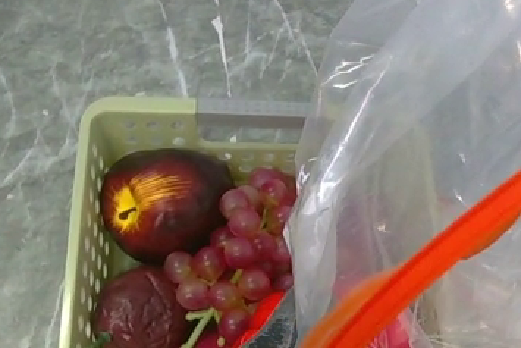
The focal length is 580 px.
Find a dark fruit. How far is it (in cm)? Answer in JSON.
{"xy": [141, 322], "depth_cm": 31.4}
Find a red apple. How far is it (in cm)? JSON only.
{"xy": [160, 194], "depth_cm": 32.7}
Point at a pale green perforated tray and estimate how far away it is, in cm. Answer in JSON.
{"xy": [119, 127], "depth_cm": 34.3}
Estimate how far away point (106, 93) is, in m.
0.430
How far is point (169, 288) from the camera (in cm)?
32.7
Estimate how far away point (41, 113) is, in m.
0.413
